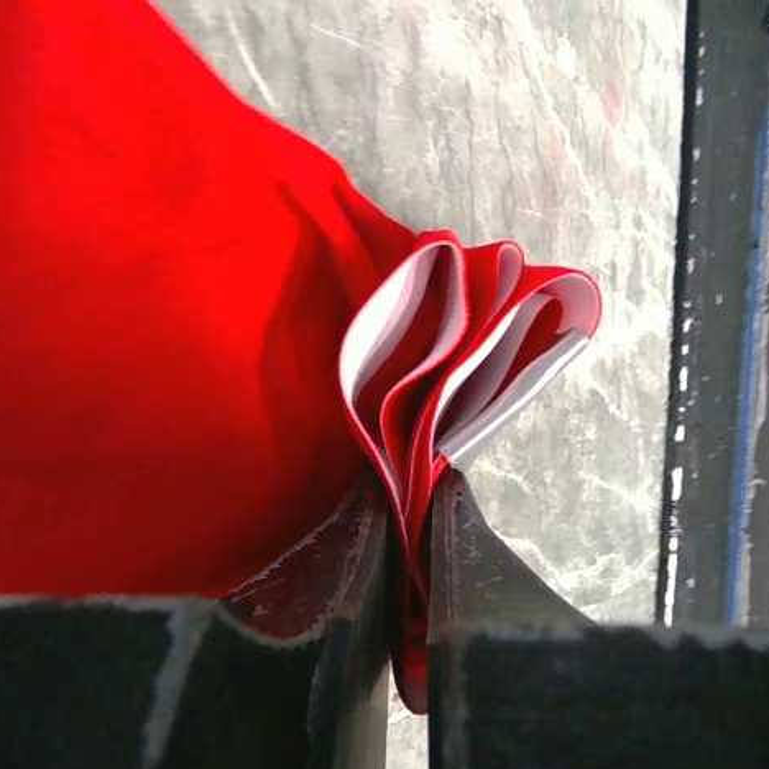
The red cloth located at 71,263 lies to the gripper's left.
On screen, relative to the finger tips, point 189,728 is lower.
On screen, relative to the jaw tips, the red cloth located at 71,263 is higher.
